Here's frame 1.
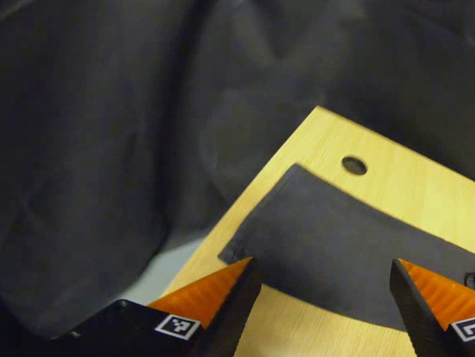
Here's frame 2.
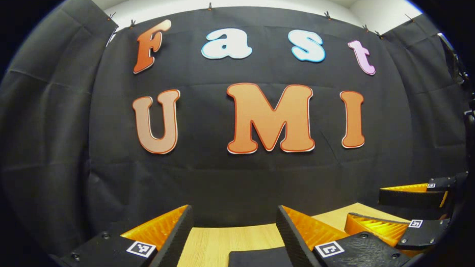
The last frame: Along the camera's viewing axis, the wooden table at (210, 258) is 36.1 centimeters out.
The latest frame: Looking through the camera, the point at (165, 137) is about 60.0 centimeters away.
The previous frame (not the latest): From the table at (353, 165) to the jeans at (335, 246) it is 20.0 centimeters.
